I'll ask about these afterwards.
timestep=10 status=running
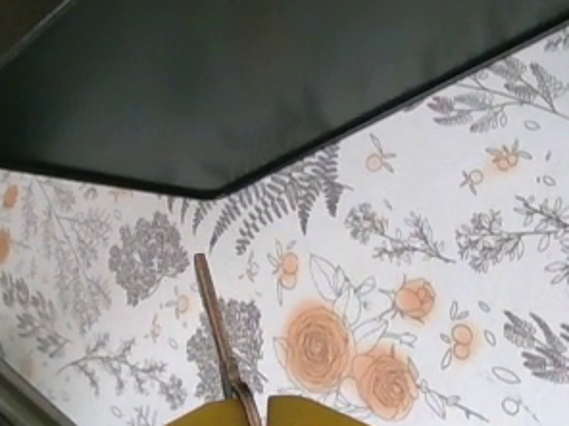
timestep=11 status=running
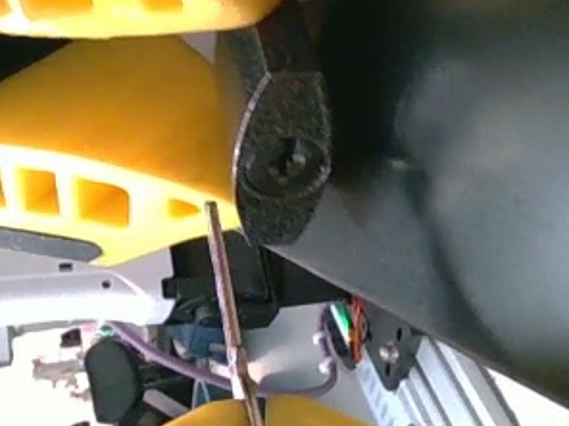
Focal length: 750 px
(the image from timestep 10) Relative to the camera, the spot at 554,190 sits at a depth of 292 mm.
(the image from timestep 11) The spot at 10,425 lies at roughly 3803 mm from the camera.
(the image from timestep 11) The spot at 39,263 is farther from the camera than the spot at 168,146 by 327 mm.
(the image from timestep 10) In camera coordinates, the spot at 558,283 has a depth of 287 mm.
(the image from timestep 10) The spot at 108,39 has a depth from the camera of 239 mm.
